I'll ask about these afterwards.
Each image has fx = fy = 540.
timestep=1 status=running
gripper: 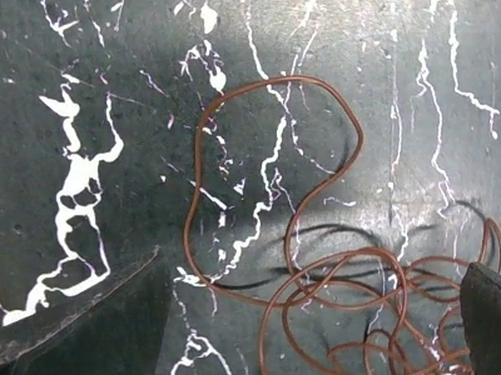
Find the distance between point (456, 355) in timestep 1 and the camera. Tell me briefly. Close to 9.4 inches.
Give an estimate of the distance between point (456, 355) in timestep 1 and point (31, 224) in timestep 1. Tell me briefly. Just about 7.5 inches.
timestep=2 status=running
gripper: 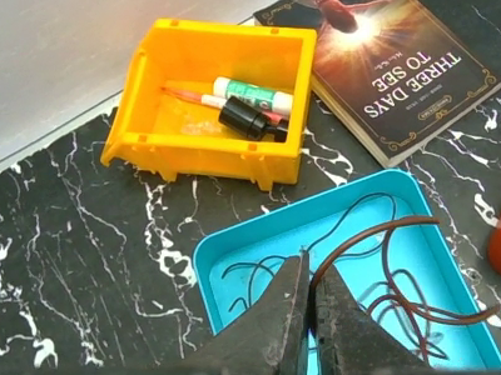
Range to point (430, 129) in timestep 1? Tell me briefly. About 8.4 inches from the camera.
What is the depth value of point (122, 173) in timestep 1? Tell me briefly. 8.5 inches from the camera.
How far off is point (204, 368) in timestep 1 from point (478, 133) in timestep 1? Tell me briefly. Close to 6.0 inches.
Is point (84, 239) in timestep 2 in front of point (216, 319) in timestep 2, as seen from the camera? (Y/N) N.
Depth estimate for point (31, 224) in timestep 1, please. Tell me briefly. Somewhere near 8.6 inches.
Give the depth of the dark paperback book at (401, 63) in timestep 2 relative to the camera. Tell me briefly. Maybe 19.9 inches.
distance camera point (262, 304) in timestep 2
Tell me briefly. The camera is 4.3 inches from point (262, 304) in timestep 2.
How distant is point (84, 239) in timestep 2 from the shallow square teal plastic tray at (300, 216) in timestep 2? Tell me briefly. The distance is about 7.7 inches.
